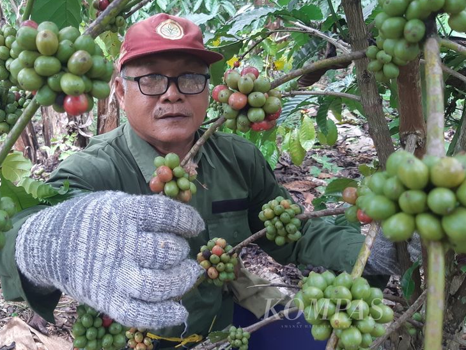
(1) Any idea how wide the gray glove at pixel x=115, y=255 is (centimetres)?
Solution: 12.9
(2) In the real world, how long is the eyeglasses (centimetres)?
Solution: 13.3
(3) From where this photo was taken, how far away is the eyeglasses (centimetres)?
Solution: 85.8
(4) How far into the scene is the cluster of coffee cherries at pixel x=415, y=6, counting from the camera (centimetres)?
Solution: 38.7
